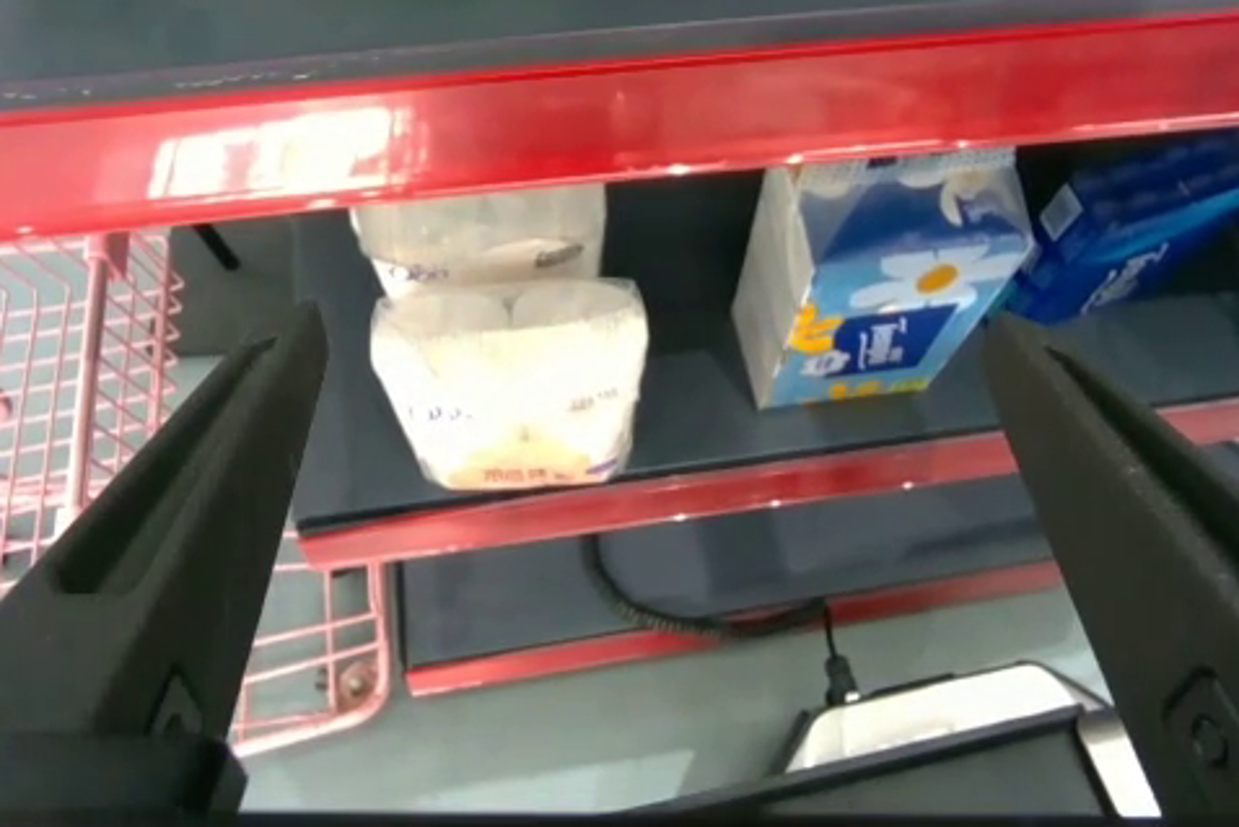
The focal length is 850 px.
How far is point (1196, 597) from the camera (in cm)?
8.0
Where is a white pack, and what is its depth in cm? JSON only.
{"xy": [506, 361], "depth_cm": 49.5}
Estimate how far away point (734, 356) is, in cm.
66.7
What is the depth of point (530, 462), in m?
0.569
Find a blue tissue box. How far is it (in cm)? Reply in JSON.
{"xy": [1146, 203], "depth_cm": 55.4}
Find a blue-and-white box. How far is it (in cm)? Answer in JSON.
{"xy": [892, 242], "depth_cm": 48.0}
